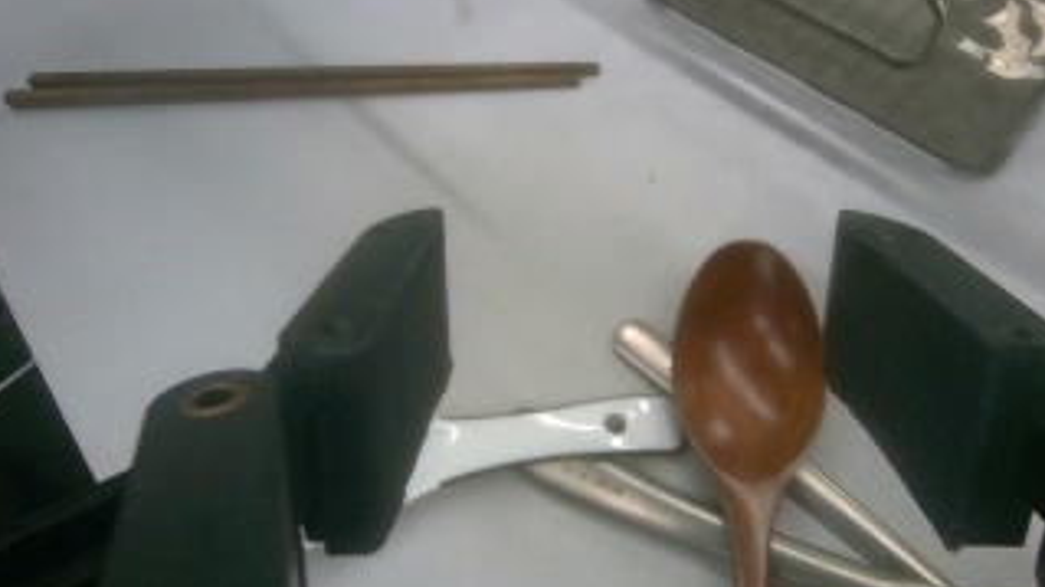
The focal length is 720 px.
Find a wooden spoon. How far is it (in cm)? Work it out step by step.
Location: (748, 345)
Opposite edges: (683, 423), (817, 423)
Size in pixels = 817 - 683 = 134 px
Actual size ≈ 3.5 cm
Distance from the camera = focal length * actual size / size in pixels = 720 * 3.5 / 134 = 18.8 cm
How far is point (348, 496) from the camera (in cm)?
7.1
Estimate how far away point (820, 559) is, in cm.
17.6
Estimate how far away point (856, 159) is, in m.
0.25
